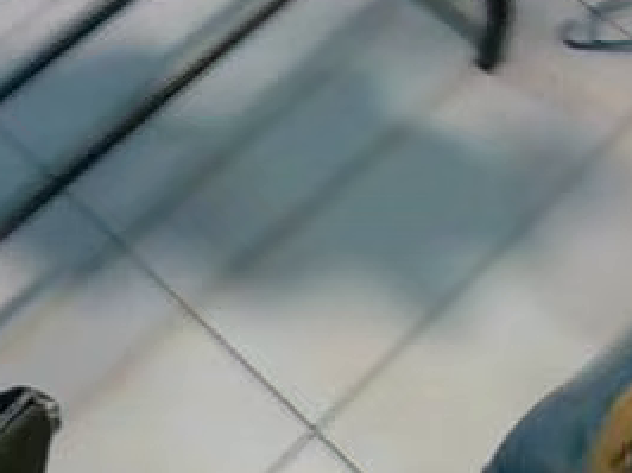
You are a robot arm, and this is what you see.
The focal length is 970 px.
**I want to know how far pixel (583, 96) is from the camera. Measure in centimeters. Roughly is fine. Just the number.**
97

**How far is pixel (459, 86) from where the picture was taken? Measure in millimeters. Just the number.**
968

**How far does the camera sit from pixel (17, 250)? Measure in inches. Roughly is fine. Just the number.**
35

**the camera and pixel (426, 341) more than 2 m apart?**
No.

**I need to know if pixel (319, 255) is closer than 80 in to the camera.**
Yes.

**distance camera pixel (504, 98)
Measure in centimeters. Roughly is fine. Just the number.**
97

